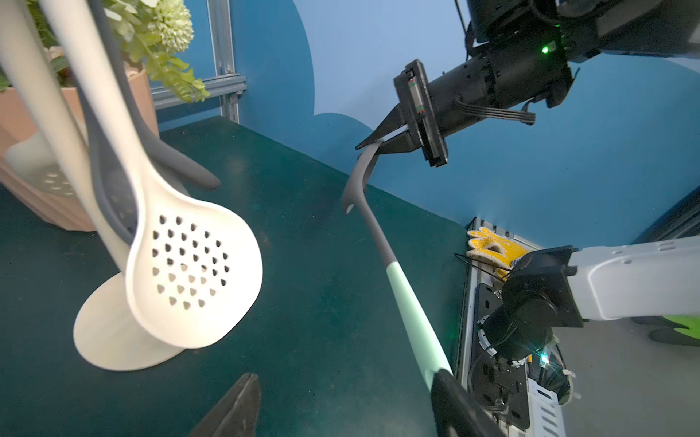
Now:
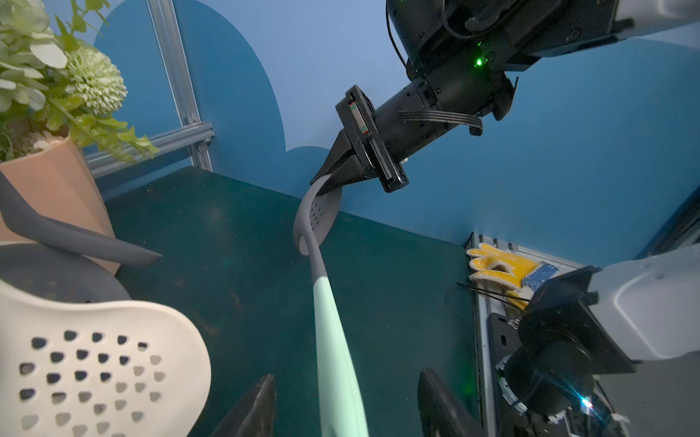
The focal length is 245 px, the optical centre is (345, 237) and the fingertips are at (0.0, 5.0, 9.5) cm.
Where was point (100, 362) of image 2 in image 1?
[193, 246]
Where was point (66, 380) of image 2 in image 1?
[174, 252]
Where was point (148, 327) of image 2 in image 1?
[223, 230]
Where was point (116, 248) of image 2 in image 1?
[197, 169]
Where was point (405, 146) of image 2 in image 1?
[449, 125]
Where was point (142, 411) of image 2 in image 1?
[215, 290]
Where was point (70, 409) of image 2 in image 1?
[176, 273]
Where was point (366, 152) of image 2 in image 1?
[418, 129]
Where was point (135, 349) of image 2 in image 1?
[213, 244]
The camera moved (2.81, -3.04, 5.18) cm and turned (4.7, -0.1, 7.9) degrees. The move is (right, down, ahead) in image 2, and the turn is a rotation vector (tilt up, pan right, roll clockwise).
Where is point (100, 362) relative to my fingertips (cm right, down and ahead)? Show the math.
Same point in image 1: (193, 246)
Lens distortion: small
Corrected for the turn = (193, 246) rotated by (-4.7, 0.1, -7.9) degrees = (196, 287)
Disparity in x = 196 - 100 = 96 px
Pixels from centre = 196 - 345 = -149 px
Depth = (focal length * move right - pixels from centre * move ahead) / disparity = (245 * 2.81 - (-149) * 5.18) / 96 = (688.45 - (-771.82)) / 96 = 1460.27 / 96 = 15.2 cm
Right of the camera: about -15.3 cm
Down from the camera: about 7.3 cm
Offset = (right, down, depth) - fingertips = (-15.3, 7.3, 15.2) - (0.0, 5.0, 9.5) = (-15.3, 2.3, 5.7) cm
Between the fingers? no
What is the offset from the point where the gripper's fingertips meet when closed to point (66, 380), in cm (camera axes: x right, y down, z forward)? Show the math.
Same point in image 1: (174, 252)
Lens distortion: small
Corrected for the turn = (174, 252) rotated by (-4.7, 0.1, -7.9) degrees = (178, 296)
Disparity in x = 178 - 66 = 112 px
Pixels from centre = 178 - 345 = -167 px
Depth = (focal length * move right - pixels from centre * move ahead) / disparity = (245 * 2.81 - (-167) * 5.18) / 112 = (688.45 - (-865.06)) / 112 = 1553.51 / 112 = 13.9 cm
Right of the camera: about -16.0 cm
Down from the camera: about 7.6 cm
Offset = (right, down, depth) - fingertips = (-16.0, 7.6, 13.9) - (0.0, 5.0, 9.5) = (-16.0, 2.6, 4.4) cm
Between the fingers? no
